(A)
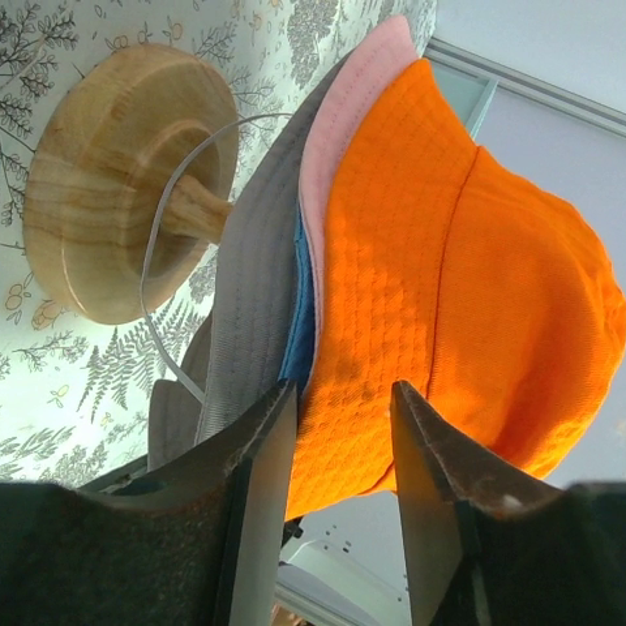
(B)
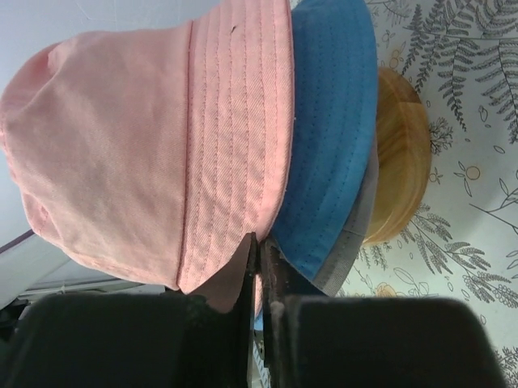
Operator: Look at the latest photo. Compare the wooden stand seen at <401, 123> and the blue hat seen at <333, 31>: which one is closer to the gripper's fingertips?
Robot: The blue hat.
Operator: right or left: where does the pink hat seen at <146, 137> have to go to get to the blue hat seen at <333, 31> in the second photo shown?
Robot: Right.
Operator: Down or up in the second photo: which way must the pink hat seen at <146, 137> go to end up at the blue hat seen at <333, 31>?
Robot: Up.
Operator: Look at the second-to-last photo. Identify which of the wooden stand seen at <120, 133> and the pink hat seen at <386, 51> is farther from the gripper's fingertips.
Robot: The wooden stand.
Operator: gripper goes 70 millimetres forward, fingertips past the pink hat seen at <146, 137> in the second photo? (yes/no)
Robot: Yes.
